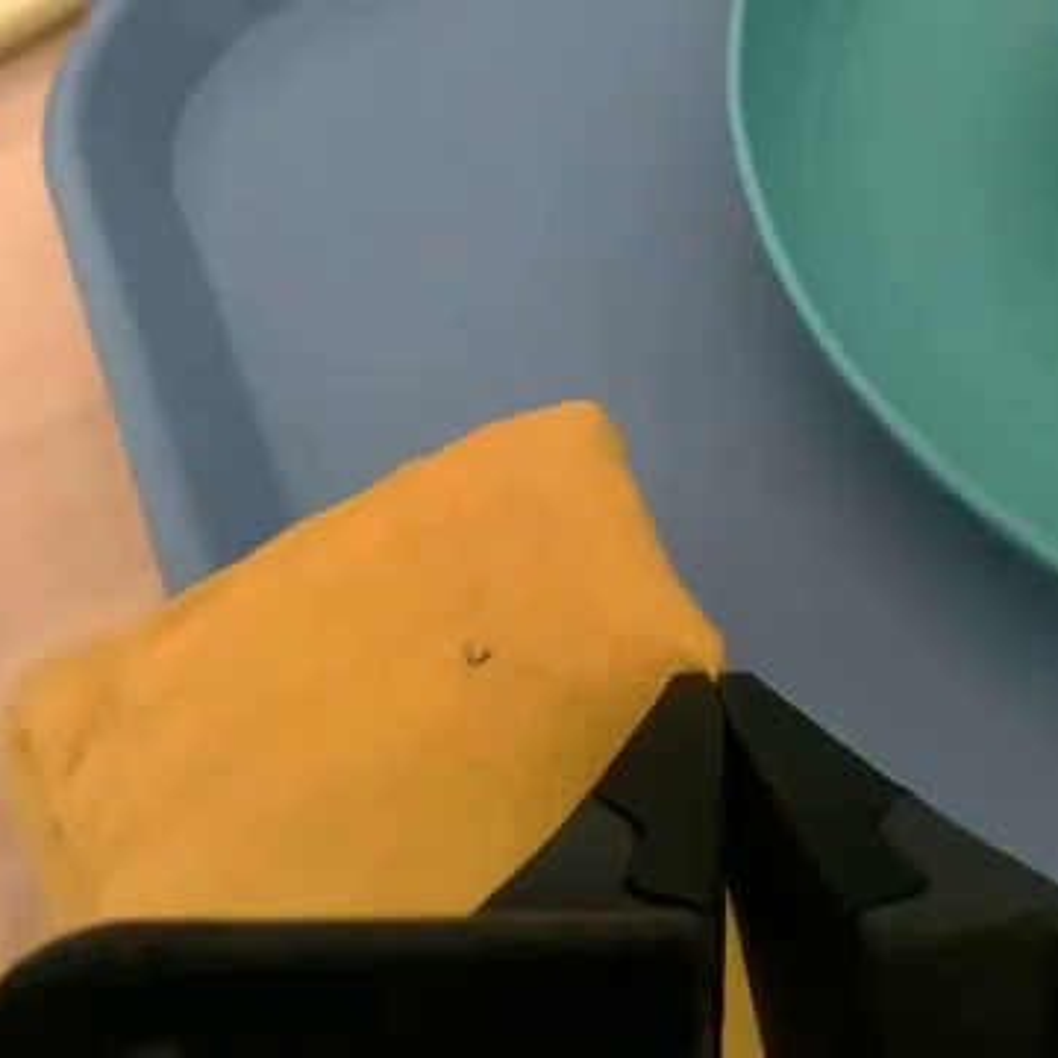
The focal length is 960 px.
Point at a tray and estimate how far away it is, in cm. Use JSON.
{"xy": [395, 192], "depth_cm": 22.2}
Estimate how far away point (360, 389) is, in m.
0.20
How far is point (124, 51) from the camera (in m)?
0.23
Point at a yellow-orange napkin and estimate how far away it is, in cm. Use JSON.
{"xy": [310, 750], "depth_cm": 13.7}
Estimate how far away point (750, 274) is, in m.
0.20
